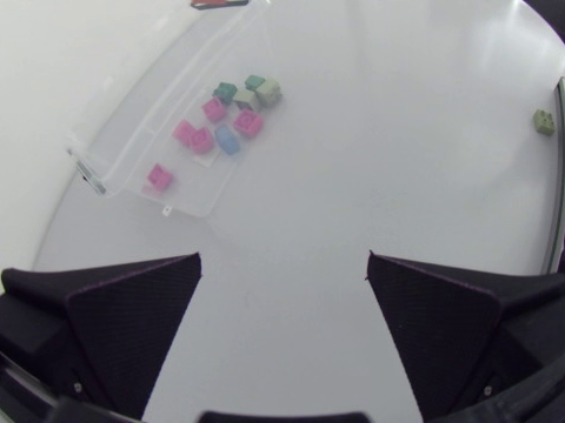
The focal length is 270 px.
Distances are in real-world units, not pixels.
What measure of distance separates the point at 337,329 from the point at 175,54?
17.33 inches

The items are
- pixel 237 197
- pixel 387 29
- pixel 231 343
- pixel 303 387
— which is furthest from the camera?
pixel 387 29

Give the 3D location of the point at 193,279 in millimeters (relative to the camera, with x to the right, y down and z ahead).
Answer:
(-35, 28, 101)

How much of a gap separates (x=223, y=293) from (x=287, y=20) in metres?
0.54

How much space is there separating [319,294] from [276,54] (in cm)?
41.5

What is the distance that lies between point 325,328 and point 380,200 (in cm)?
15.9

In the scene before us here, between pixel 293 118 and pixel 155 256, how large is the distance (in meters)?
0.29

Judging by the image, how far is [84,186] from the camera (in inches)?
19.38

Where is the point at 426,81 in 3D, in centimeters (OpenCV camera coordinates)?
(22.0, -19.3, 32.7)

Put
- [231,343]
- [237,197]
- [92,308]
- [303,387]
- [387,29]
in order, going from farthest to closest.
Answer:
[387,29] → [237,197] → [231,343] → [303,387] → [92,308]

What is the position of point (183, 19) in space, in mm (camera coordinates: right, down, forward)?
(-156, -294, 312)

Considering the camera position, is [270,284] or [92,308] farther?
[270,284]

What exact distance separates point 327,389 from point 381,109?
36.1 cm

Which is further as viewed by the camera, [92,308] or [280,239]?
[280,239]

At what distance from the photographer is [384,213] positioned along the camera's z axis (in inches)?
11.46

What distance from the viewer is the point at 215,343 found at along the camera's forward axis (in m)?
0.30

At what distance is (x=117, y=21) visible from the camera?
42.2 centimetres

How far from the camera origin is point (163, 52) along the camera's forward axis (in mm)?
321

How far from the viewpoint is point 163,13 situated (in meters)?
0.51

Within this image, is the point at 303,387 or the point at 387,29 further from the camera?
the point at 387,29

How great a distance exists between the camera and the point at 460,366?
0.154ft

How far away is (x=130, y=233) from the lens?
0.40 meters

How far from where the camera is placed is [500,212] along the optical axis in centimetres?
24.4
